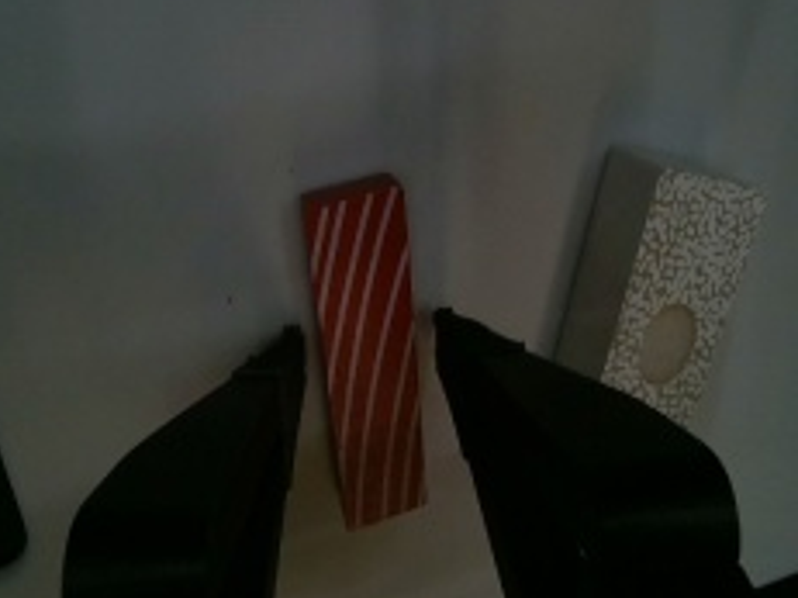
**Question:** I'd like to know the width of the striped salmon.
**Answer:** 2.4 cm

